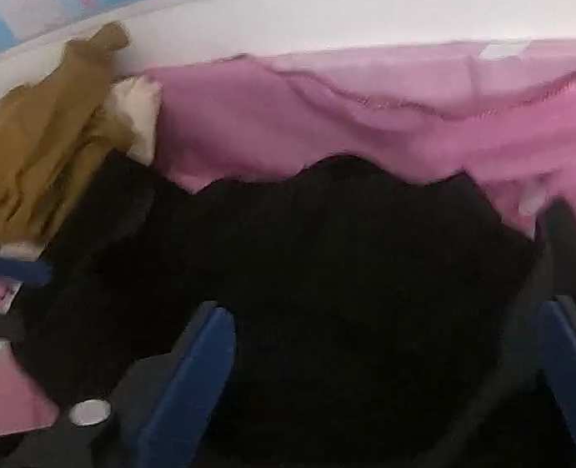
What's the range from the camera to pixel (x=428, y=452)?
(1) 5cm
(2) 20cm
(3) 10cm
2
In this image, is pixel (x=408, y=54) over 20cm away from the camera?
(1) Yes
(2) No
1
Is pixel (x=51, y=64) more in the foreground than pixel (x=107, y=41)?
(1) Yes
(2) No
2
Which of the two, pixel (x=272, y=8) or pixel (x=92, y=45), is further from the camera?
(1) pixel (x=272, y=8)
(2) pixel (x=92, y=45)
2
How much distance lies between pixel (x=107, y=41) and pixel (x=51, y=64), point to point?
(1) 44cm
(2) 21cm
2
